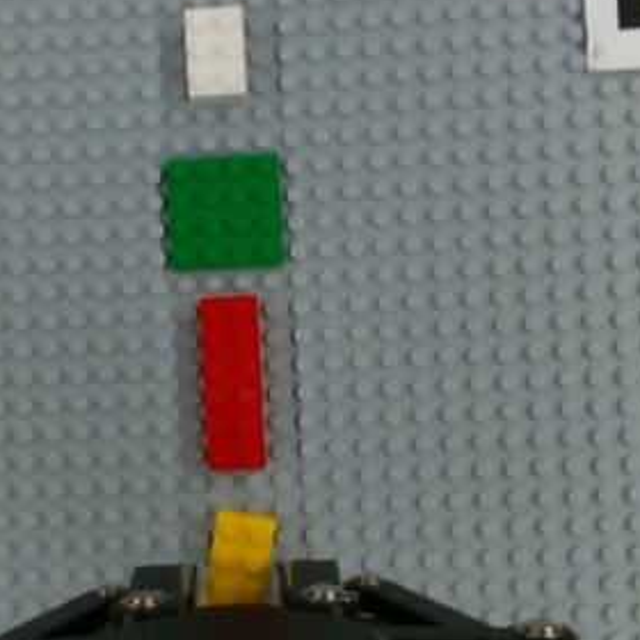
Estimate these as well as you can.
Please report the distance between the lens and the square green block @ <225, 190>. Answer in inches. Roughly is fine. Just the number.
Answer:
11
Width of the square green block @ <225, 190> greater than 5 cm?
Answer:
No.
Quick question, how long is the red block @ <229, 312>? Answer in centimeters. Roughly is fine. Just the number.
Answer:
5
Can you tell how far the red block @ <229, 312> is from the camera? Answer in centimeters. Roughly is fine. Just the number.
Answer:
28
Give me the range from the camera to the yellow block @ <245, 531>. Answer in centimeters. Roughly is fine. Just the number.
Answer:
27
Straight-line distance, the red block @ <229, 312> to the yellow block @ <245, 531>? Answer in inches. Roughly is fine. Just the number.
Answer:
2
